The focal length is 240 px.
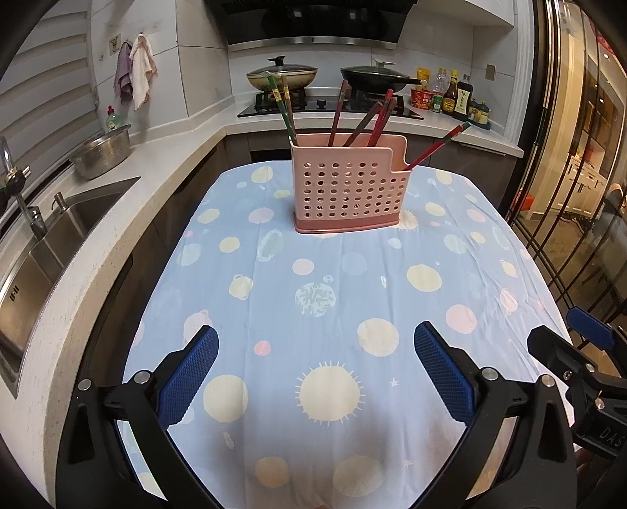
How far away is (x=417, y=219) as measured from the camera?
1.370 ft

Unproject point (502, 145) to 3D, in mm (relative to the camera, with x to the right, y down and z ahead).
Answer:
(833, -479, 740)

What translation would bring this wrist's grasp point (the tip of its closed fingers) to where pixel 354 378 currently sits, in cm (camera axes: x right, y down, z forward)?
(4.2, 9.6, 9.6)

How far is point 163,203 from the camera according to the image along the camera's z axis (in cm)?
42.9

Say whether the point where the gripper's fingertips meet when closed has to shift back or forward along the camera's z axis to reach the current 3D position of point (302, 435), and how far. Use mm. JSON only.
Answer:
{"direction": "forward", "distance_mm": 53}

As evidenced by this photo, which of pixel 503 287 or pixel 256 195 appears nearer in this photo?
pixel 503 287

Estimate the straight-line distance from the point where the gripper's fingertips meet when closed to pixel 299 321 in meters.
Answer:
0.153

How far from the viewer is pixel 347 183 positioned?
0.334 meters

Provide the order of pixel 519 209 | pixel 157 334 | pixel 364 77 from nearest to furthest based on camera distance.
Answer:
pixel 157 334
pixel 364 77
pixel 519 209

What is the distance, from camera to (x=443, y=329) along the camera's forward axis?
26.2 centimetres

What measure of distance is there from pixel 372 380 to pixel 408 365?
45 mm

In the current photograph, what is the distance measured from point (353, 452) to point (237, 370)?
14.8 centimetres

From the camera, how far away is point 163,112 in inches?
26.26

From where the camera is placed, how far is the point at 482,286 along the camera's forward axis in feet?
0.999

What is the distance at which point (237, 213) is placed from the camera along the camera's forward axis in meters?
0.426

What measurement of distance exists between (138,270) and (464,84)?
57.70 inches

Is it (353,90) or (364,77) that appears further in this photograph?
(353,90)

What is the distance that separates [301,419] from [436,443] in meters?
0.144

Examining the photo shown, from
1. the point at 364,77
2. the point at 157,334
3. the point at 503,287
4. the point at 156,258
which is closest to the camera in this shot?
the point at 157,334

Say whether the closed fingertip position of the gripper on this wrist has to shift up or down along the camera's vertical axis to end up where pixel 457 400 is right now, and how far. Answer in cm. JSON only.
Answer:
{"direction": "down", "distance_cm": 1.9}

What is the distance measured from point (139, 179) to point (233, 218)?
0.304 metres

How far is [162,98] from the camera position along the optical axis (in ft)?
2.048

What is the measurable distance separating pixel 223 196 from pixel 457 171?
937 millimetres

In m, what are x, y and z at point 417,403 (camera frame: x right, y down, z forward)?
(0.108, 0.156, 0.201)

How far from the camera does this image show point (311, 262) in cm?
34.3

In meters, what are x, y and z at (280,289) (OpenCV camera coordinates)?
(-0.044, 0.046, 0.307)

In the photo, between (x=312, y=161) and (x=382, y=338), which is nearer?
(x=382, y=338)
